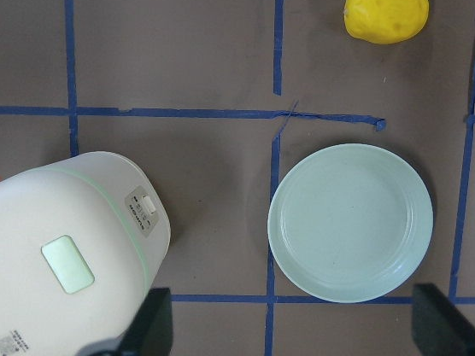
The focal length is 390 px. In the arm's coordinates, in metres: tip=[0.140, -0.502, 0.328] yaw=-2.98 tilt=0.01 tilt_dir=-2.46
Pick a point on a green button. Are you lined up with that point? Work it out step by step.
Green button: pixel (65, 259)
Spot straight below the gripper: (268, 174)
Error right in the picture ~ -0.165 m
Error up in the picture ~ -0.037 m
Picture right, in the arm's axes = (cos(yaw), sin(yaw)) = (cos(-2.98), sin(-2.98)) = (-0.987, -0.161)
Picture up, in the arm's axes = (-sin(yaw), cos(yaw)) = (0.161, -0.987)
Move = error right * picture right + error up * picture up = -0.165 * (-0.987, -0.161) + (-0.037) * (0.161, -0.987) = (0.157, 0.063) m
New position = tip + move = (0.140, -0.502) + (0.157, 0.063) = (0.297, -0.439) m
Length of the move = sqrt(0.157**2 + 0.063**2) = 0.169 m
Lined up (within 0.02 m)? 0.169 >= 0.02, so no
